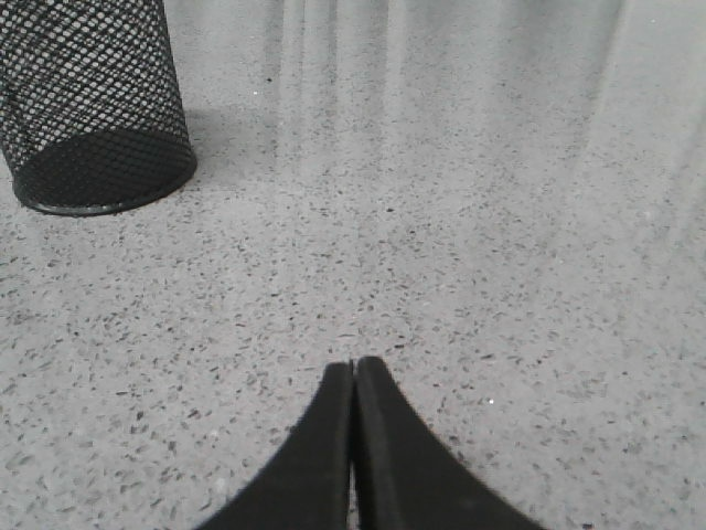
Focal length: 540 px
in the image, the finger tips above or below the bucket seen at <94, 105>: below
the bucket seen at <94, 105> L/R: left
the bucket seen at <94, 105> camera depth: 226 millimetres
